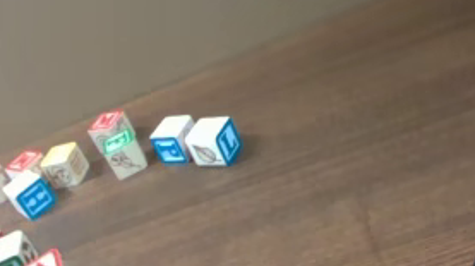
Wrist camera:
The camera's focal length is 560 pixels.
How far away does the cube seen at (x=215, y=145) sit from the point where this was shot? I need it in inches. -> 17.4
Is the cube seen at (x=215, y=145) more than 3 inches in width? -> nope
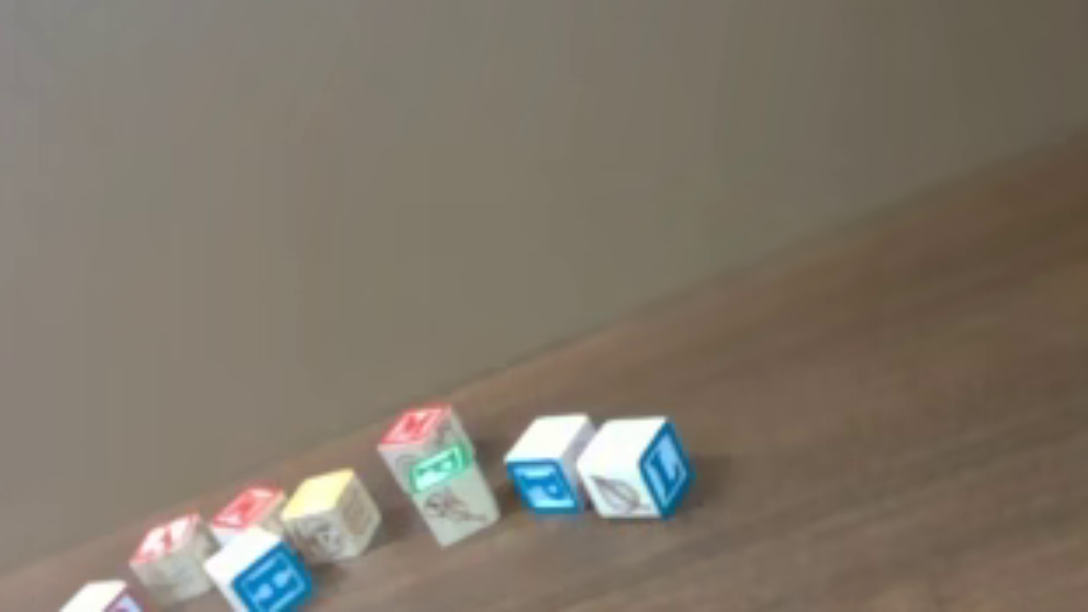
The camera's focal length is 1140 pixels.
How far away does the cube seen at (x=638, y=470) sit from the point where this was shot? I need it in inches. -> 17.4
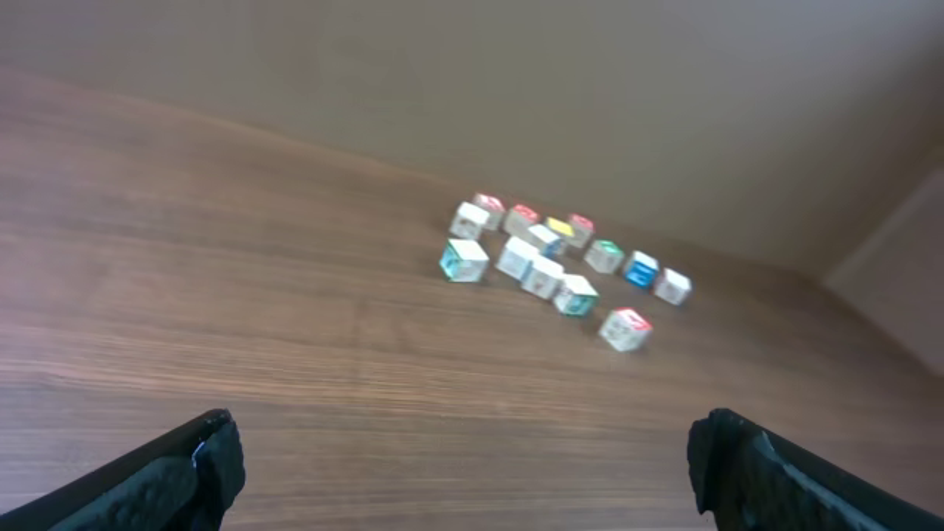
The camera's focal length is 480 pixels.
How far away does the cube seen at (x=624, y=331) sit from the point where this was shot? I need it in inches. -> 18.0
